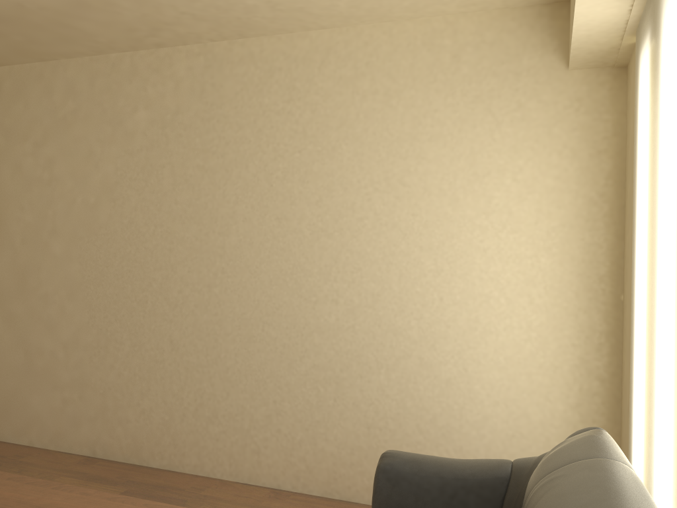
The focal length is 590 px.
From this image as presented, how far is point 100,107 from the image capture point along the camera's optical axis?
444 centimetres

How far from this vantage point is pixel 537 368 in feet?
10.8

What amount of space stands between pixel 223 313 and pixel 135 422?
3.45ft

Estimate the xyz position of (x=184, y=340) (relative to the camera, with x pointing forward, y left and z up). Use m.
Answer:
(4.08, 1.08, -0.61)

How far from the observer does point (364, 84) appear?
12.2 ft

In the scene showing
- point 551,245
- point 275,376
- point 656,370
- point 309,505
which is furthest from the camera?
point 275,376

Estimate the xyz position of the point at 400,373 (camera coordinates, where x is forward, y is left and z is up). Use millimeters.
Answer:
(3557, -379, -724)

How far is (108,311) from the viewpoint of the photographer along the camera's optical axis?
431cm

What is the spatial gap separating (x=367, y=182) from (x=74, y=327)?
250 centimetres

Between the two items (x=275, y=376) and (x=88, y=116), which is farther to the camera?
(x=88, y=116)

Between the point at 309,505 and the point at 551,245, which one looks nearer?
the point at 551,245

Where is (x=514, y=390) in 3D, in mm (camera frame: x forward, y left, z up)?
(3331, -1001, -776)

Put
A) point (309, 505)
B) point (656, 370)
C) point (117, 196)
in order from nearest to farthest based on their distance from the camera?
point (656, 370) → point (309, 505) → point (117, 196)

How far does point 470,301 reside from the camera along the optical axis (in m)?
3.44

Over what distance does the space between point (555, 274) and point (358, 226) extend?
120cm

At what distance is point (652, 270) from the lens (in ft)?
7.20

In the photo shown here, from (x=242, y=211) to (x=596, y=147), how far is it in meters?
2.23

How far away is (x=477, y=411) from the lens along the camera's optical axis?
340 centimetres

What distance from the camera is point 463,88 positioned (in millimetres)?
3519

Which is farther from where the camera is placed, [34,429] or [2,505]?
[34,429]

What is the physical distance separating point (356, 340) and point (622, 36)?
219 cm

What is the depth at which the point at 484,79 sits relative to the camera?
348 centimetres

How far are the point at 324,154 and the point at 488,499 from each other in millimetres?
2310
